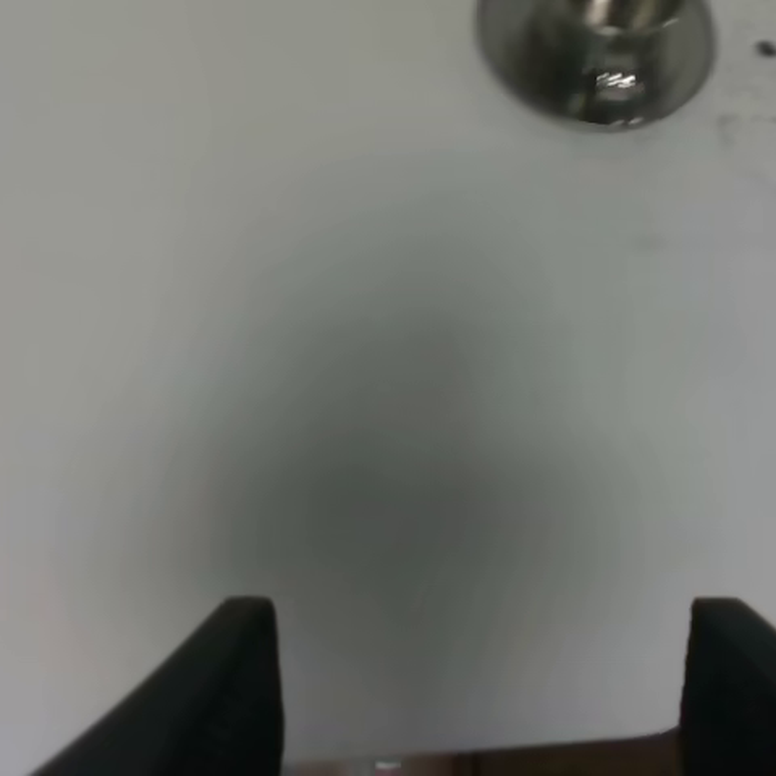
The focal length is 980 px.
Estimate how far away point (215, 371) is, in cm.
35.3
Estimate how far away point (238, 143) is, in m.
0.390
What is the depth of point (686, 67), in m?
0.409
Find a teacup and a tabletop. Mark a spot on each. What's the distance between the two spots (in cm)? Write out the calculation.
Teacup: pixel (597, 47), depth ≈ 38.2 cm
Tabletop: pixel (419, 372), depth ≈ 36.0 cm
Difference across the image ≈ 14.3 cm
Depth difference = 38.2 - 36.0 = 2.2 cm
Total distance = √(difference across the image² + depth difference²) = √(14.3² + 2.2²) = 14.5 cm
